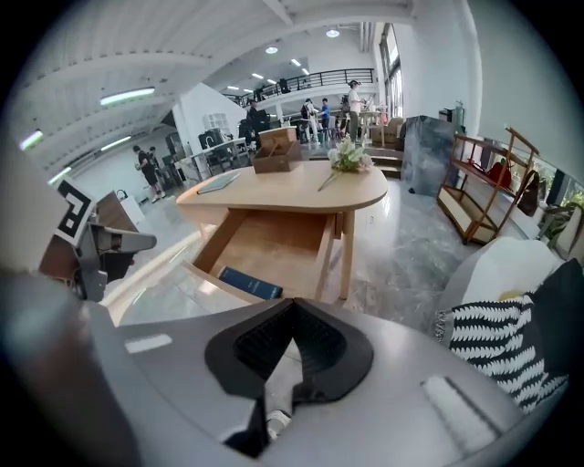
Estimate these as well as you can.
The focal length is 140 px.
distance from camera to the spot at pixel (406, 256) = 628mm.
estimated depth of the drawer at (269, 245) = 388mm.
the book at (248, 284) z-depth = 300mm.
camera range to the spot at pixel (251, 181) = 537mm.
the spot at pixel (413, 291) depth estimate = 478mm.
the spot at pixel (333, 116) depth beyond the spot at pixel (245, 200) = 3014mm.
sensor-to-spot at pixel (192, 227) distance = 1274mm.
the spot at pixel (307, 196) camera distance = 332mm.
